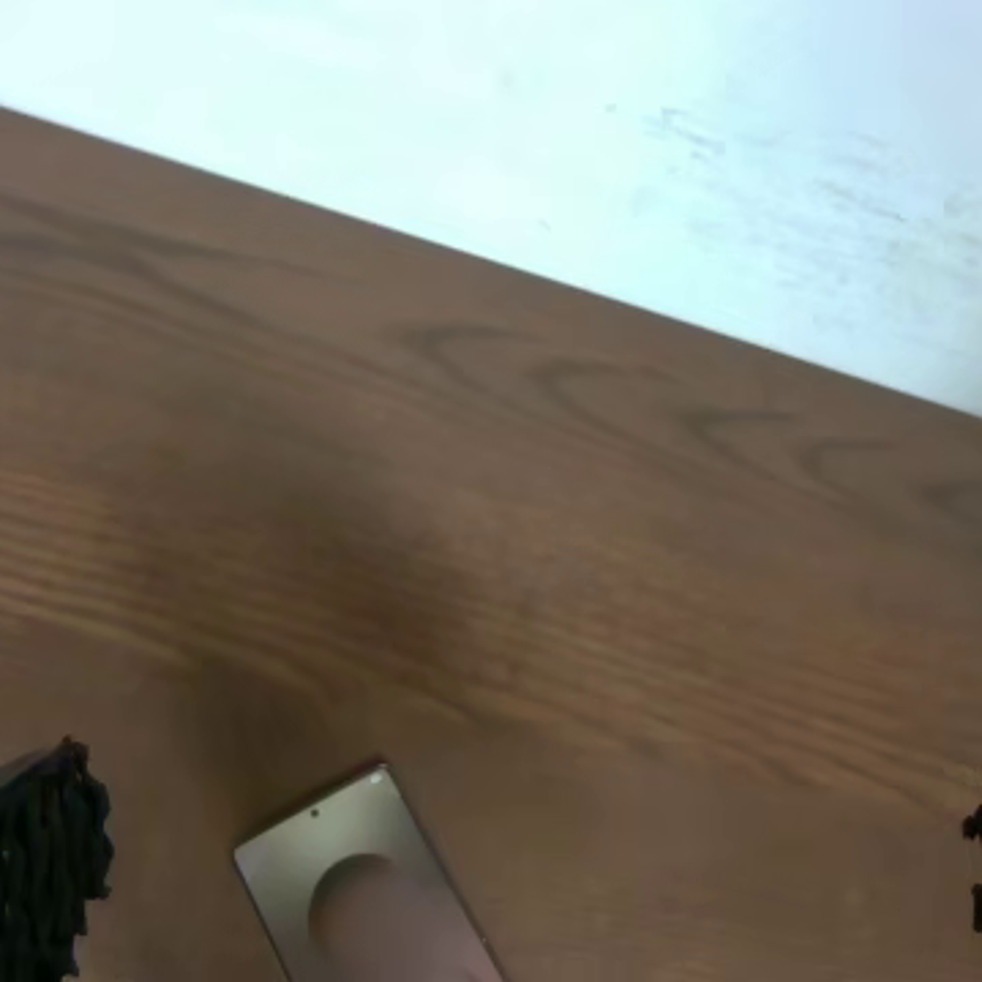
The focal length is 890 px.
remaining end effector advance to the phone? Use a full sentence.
The gripper's remaining advance to be level with the phone is 18.7 centimeters.
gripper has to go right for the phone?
No
